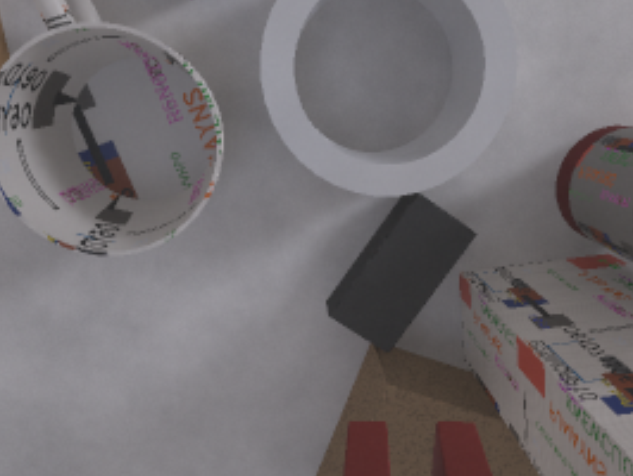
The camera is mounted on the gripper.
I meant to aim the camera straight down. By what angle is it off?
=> 14 degrees.
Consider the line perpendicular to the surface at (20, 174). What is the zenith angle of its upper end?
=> 85 degrees.
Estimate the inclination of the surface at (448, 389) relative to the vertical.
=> 0 degrees.
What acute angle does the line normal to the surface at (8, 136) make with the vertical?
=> 85 degrees.
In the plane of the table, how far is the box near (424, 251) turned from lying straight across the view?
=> 55 degrees.
